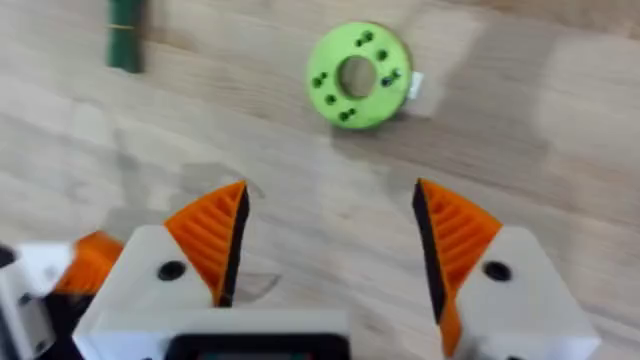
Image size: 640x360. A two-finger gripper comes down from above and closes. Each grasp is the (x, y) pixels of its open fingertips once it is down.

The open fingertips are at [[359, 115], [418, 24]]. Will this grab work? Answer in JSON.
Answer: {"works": false, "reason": "finger_hits_object"}

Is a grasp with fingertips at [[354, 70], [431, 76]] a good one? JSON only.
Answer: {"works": true}

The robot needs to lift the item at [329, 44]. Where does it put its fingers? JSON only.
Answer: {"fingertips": [[383, 17], [391, 124]]}

